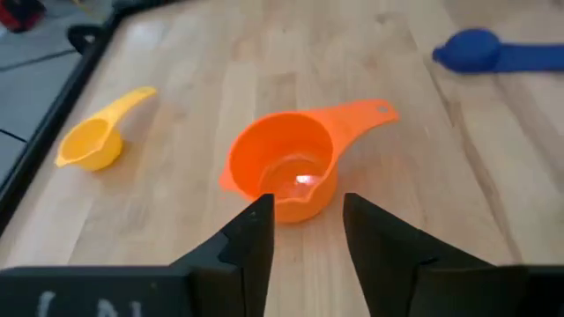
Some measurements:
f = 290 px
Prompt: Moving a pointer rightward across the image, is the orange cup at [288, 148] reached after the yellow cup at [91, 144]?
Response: yes

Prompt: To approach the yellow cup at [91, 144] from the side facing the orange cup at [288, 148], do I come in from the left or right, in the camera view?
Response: right

